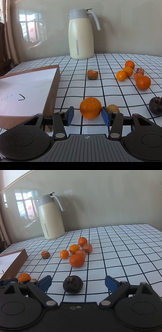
How much more distant than the small yellow-brown fruit at (112, 108) is the brown box at (53, 92)? Round it.
Answer:
6 cm
How much more distant than the spot at pixel (22, 86) is the spot at pixel (153, 21)? Round it.
Answer:
12 cm
How much more distant than the large orange at (90, 107) is the cream thermos jug at (81, 37)? Round it.
Answer:
28 cm
How much more distant than the spot at pixel (109, 72) is the spot at pixel (93, 19)? Round it.
Answer:
16 cm
